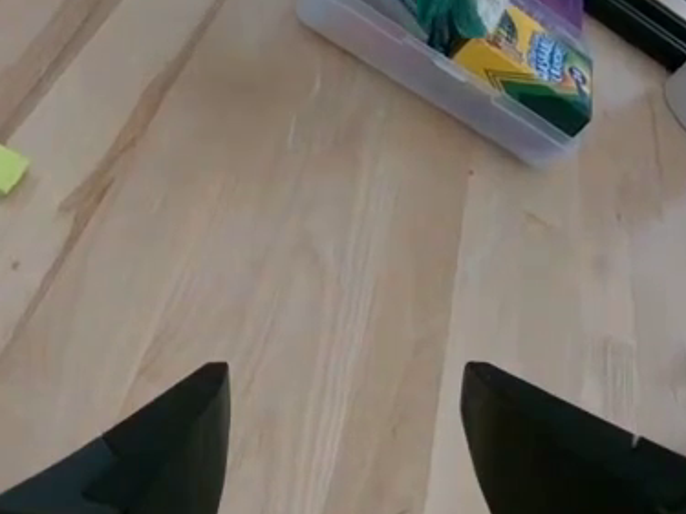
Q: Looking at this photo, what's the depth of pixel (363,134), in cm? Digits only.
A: 36.6
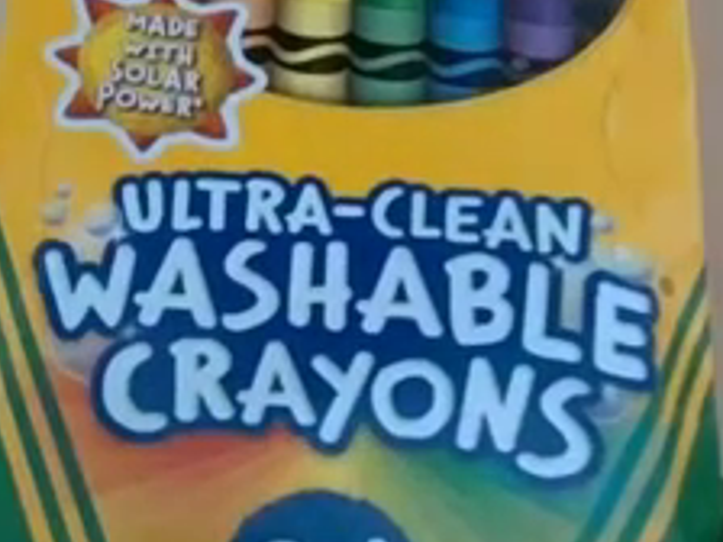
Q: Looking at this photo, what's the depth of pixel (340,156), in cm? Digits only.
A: 10.0
